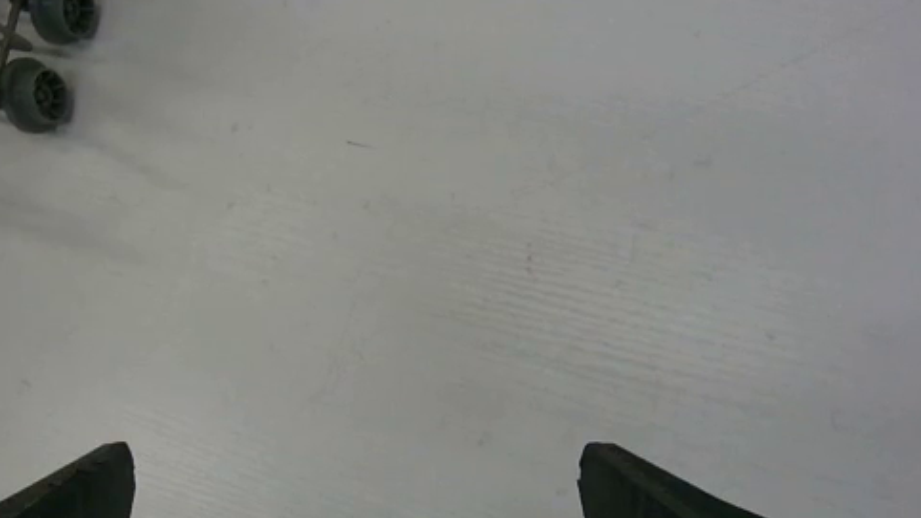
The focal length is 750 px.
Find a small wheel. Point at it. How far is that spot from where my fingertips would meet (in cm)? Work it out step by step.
Where the fingertips would meet: at (352, 463), depth: about 14.9 cm
Small wheel: at (62, 6), depth: about 35.9 cm
Ahead = object depth - fingertip depth = 35.9 - 14.9 = 21.0 cm
Right of the fingertips: about -14.3 cm
Down from the fingertips: about -18.6 cm
Distance = sqrt(ahead^2 + right^2 + down^2) = sqrt(21.0^2 + (-14.3)^2 + (-18.6)^2) = 31.5 cm
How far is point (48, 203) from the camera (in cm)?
38.3
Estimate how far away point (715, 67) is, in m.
0.308
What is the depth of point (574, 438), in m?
0.310
